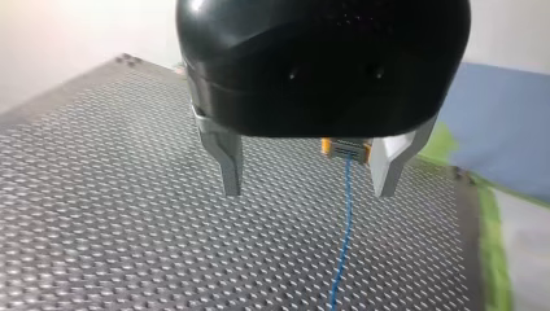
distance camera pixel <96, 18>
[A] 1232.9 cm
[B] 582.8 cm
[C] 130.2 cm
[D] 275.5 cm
[C] 130.2 cm
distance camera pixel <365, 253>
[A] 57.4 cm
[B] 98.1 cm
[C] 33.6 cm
[A] 57.4 cm
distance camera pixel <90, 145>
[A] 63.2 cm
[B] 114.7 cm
[A] 63.2 cm
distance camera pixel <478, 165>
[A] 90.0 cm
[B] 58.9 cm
[A] 90.0 cm
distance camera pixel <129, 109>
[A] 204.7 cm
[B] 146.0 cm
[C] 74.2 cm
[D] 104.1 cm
[C] 74.2 cm
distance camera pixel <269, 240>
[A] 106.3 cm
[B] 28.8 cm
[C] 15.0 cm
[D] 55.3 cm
[D] 55.3 cm
